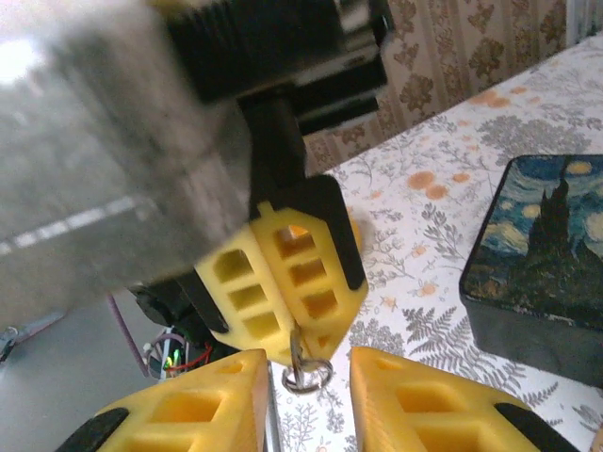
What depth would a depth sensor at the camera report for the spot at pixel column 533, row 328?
Approximately 260 millimeters.
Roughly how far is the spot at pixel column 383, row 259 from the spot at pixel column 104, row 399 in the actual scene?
Approximately 415 millimeters.
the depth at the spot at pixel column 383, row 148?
Approximately 639 millimeters.
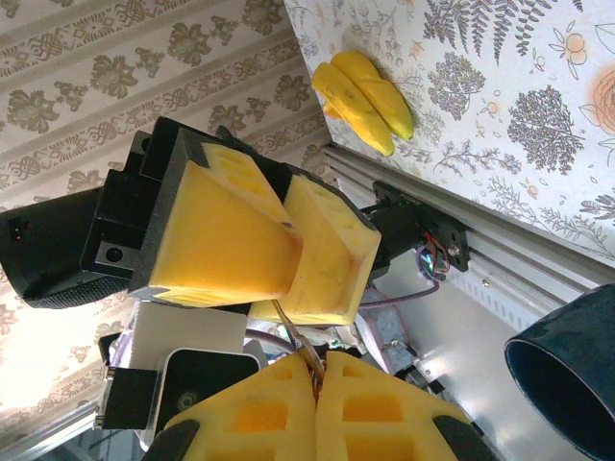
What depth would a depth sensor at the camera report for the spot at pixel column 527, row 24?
Approximately 230 millimeters.
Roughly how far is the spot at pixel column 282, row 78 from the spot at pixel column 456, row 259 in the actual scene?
Approximately 463 millimeters.
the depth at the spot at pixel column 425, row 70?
Approximately 342 millimeters.
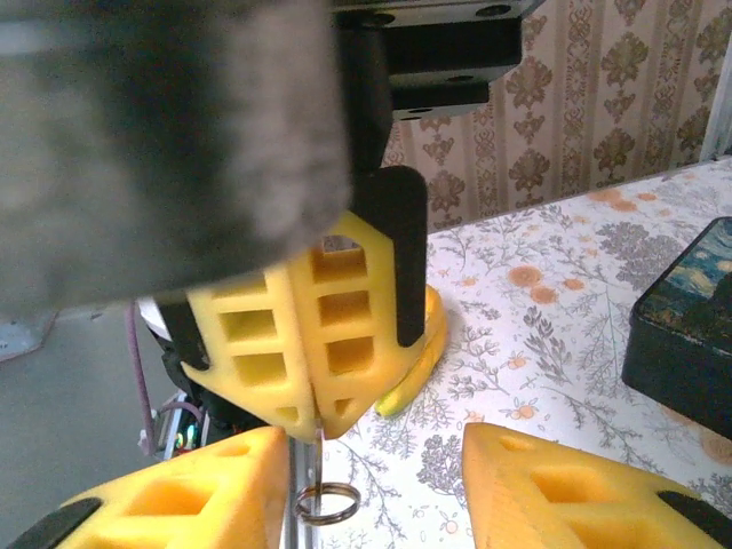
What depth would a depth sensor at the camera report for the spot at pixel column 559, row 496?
Approximately 74 millimeters.
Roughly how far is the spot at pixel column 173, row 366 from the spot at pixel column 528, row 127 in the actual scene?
Approximately 592 millimeters.
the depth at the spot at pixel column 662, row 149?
Approximately 732 millimeters.
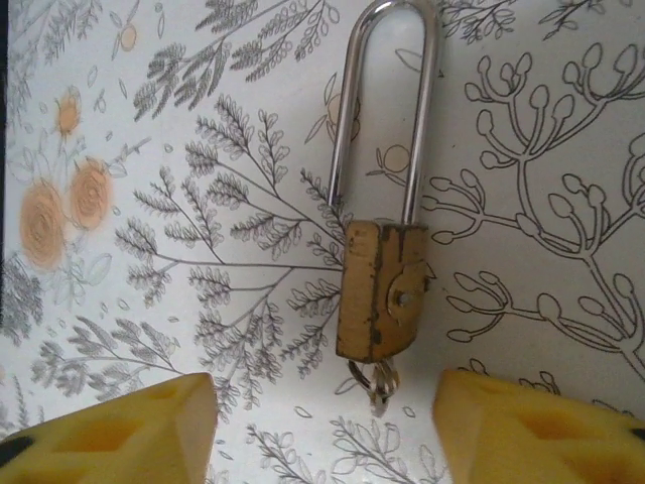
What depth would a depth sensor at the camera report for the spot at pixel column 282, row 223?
Approximately 115 millimeters.
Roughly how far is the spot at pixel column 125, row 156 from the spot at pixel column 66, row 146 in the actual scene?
Approximately 43 millimeters.
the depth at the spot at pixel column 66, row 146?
Approximately 171 millimeters.
